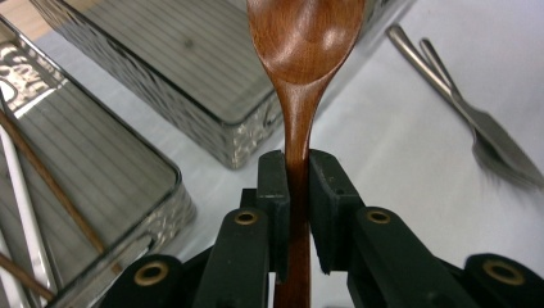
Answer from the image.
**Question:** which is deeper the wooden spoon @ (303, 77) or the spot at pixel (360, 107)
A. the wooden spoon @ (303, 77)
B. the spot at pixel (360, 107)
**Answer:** B

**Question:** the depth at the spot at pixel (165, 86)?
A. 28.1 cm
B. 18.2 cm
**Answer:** B

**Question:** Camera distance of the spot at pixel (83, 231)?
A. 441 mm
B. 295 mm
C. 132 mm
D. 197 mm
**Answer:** D

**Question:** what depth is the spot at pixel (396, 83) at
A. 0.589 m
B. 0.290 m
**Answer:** B

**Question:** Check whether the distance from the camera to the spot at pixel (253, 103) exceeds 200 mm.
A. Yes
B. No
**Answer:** A

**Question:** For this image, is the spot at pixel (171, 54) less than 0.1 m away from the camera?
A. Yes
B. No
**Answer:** B

